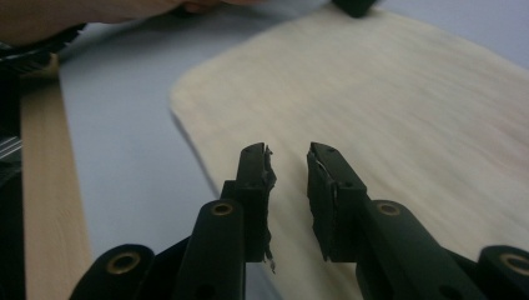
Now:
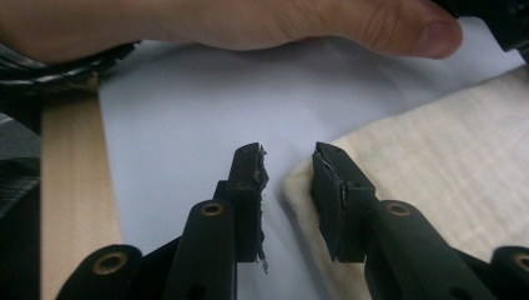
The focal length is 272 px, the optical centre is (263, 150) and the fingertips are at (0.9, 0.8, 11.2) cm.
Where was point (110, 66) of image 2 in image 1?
[62, 48]
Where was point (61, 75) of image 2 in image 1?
[24, 54]
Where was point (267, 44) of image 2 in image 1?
[162, 9]
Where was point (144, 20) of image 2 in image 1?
[71, 1]
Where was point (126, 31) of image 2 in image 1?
[64, 13]
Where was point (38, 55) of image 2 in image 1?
[4, 38]
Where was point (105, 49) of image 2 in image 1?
[55, 33]
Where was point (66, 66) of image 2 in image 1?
[27, 48]
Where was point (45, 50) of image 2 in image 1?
[8, 33]
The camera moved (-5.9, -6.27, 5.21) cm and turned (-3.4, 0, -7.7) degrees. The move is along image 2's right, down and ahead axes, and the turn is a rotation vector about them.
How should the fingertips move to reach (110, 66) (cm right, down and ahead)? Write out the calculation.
Match in image 1: (62, 48)
Lens distortion: small
Corrected for the turn = (62, 48) rotated by (3.4, 0, 7.7) degrees = (73, 2)
Disparity in y = 2 - 66 = -64 px
Pixels from centre = 2 - 150 = -148 px
Depth = (focal length * move down - pixels from centre * move ahead) / disparity = (272 * (-6.27) - (-148) * 5.21) / (-64) = (-1705.44 - (-771.08)) / (-64) = -934.36 / (-64) = 14.6 cm
Right of the camera = (x - centre x) * depth / focal length = (110 - 263) * 14.6 / 272 = -8.2 cm
Down from the camera = (y - centre y) * depth / focal length = (66 - 150) * 14.6 / 272 = -4.5 cm
Offset = (right, down, depth) - fingertips = (-8.2, -4.5, 14.6) - (0.9, 0.8, 11.2) = (-9.1, -5.3, 3.4) cm
Between the fingers? no
